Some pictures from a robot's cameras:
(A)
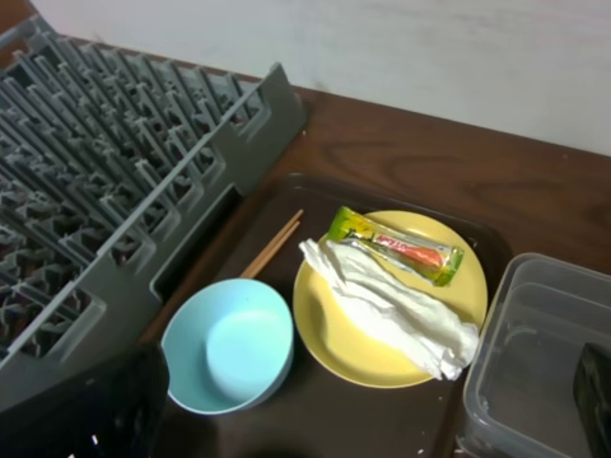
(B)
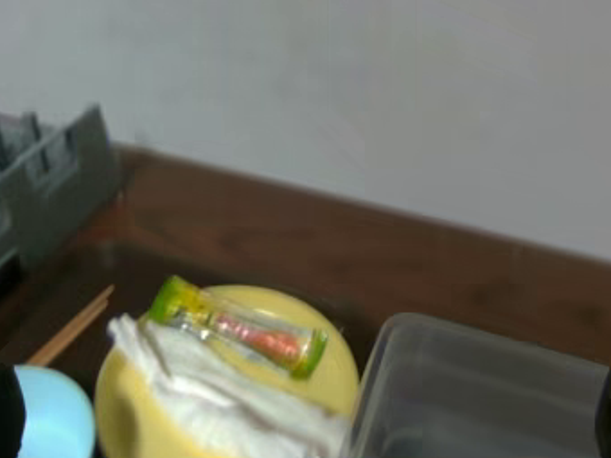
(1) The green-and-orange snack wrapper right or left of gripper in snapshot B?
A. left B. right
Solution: A. left
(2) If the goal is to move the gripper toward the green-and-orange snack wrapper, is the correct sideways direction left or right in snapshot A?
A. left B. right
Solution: B. right
